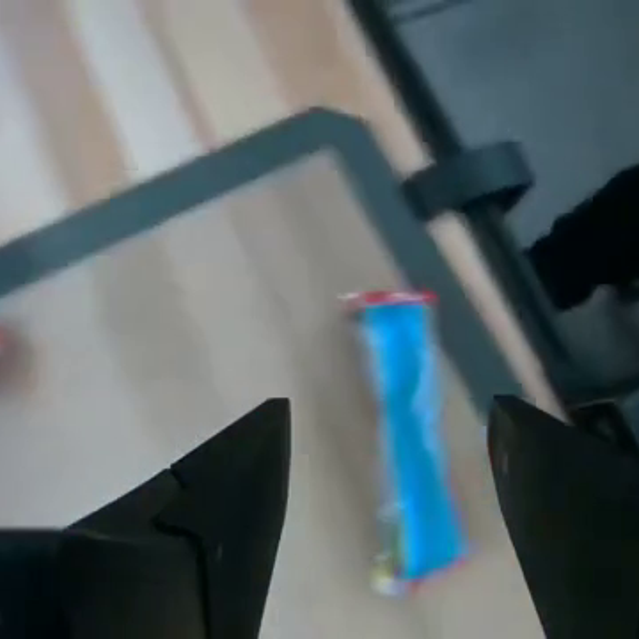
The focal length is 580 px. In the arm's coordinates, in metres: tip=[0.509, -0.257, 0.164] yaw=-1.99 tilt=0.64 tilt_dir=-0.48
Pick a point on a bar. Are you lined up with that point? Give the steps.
Bar: pixel (410, 435)
Where the gripper would land if lowered straight down: (352, 468)
Offset right in the image ≈ 0.023 m
Offset up in the image ≈ 0.011 m
Image right, in the arm's axes = (cos(yaw), sin(yaw)) = (cos(-1.99), sin(-1.99)) = (-0.407, -0.913)
Image up, in the arm's axes = (-sin(yaw), cos(yaw)) = (0.913, -0.407)
Move = offset right × image right + offset up × image up = 0.023 × (-0.407, -0.913) + 0.011 × (0.913, -0.407) = (0.001, -0.025) m
Target = tip + move = (0.509, -0.257) + (0.001, -0.025) = (0.510, -0.282) m
Distance to move = √(0.001² + (-0.025)²) = 0.025 m
Lined up (within 0.02 m)? 0.025 ≥ 0.02, so no
